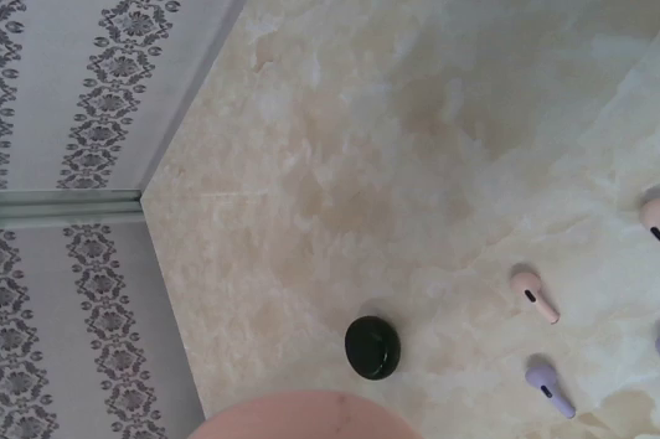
Q1. open gripper how much for the small black disc?
A1. 4.3 cm

Q2. Checking: how far is the small black disc from my camera right now?
A2. 36.3 cm

